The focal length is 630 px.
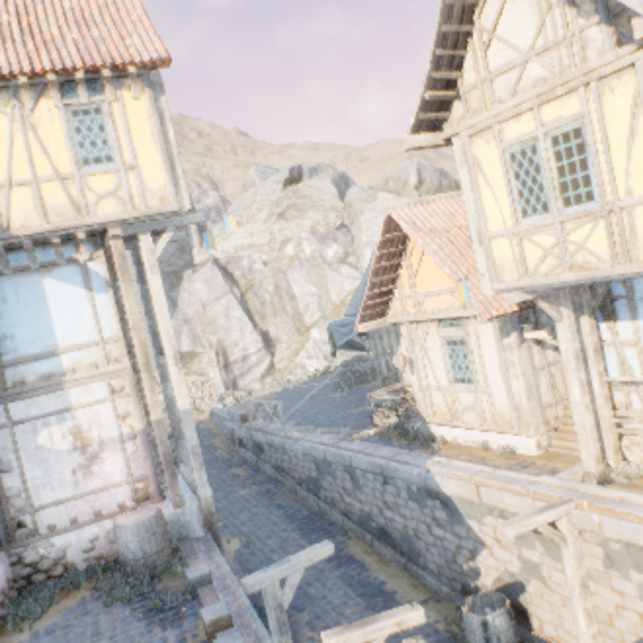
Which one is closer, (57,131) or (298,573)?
(298,573)

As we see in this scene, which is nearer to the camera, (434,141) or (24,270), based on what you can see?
(434,141)

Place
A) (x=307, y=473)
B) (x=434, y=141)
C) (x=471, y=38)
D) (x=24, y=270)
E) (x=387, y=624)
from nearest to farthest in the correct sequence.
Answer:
(x=387, y=624)
(x=471, y=38)
(x=434, y=141)
(x=24, y=270)
(x=307, y=473)

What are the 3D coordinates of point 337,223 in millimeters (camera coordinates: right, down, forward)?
(1241, -7949, 50891)

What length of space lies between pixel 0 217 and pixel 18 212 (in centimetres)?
33

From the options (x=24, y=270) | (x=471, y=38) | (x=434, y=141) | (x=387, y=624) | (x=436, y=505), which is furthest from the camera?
(x=436, y=505)

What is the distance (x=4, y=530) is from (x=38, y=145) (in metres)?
7.64

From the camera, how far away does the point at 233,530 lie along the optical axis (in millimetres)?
19246

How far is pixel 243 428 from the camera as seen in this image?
2399 centimetres

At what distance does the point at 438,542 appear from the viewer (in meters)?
14.9

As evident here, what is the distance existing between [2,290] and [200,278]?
38806 mm

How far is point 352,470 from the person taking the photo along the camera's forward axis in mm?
17665

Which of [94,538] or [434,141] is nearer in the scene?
[434,141]

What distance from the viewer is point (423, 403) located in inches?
686

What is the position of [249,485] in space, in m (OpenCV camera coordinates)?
(-2.57, 5.80, 22.09)

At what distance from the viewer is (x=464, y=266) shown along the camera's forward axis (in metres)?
14.2

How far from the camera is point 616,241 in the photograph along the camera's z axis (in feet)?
30.9

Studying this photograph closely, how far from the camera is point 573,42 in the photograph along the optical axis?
9.27 metres

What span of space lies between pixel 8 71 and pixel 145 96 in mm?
2556

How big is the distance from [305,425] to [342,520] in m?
4.52

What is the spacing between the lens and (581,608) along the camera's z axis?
36.8 feet

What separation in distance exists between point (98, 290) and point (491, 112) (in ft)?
27.9

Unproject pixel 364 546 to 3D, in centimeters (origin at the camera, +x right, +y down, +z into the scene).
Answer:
(119, 630, 1757)
